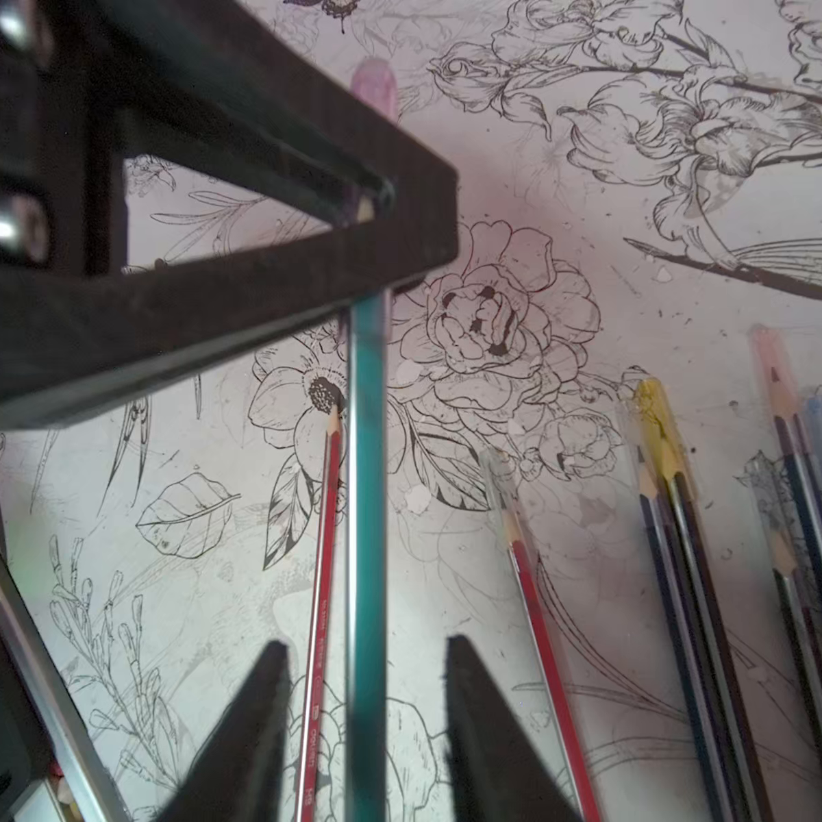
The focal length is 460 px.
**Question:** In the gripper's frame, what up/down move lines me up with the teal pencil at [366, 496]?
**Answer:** up 1.1 inches

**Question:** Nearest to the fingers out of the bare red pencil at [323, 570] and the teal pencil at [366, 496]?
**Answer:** teal pencil

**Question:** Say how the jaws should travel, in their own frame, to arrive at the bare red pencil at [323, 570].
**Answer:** left 0.8 inches / down 2.6 inches / forward 3.5 inches

